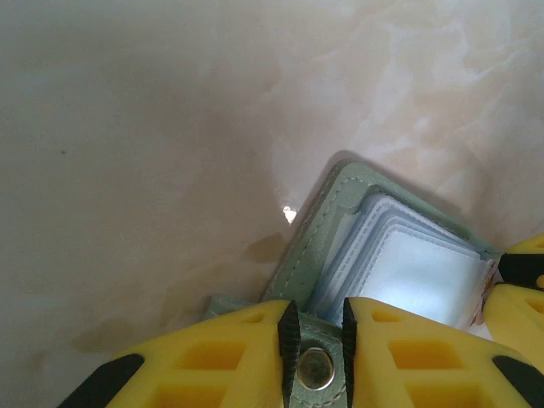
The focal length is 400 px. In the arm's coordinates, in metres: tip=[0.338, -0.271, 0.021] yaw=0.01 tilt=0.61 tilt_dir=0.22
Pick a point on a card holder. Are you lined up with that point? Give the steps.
Card holder: at (335, 218)
Going straight down, the gripper lands at: (314, 313)
Error right in the image ≈ 0.008 m
Error up in the image ≈ 0.022 m
Image right, in the arm's axes = (cos(yaw), sin(yaw)) = (cos(0.01), sin(0.01)) = (1.000, 0.010)
Image up, in the arm's axes = (-sin(yaw), cos(yaw)) = (-0.010, 1.000)
Move = error right · image right + error up · image up = 0.008 · (1.000, 0.010) + 0.022 · (-0.010, 1.000) = (0.008, 0.022) m
New position = tip + move = (0.338, -0.271) + (0.008, 0.022) = (0.346, -0.249) m
Length of the move = √(0.008² + 0.022²) = 0.023 m
Lined up (within 0.02 m)? 0.023 ≥ 0.02, so no
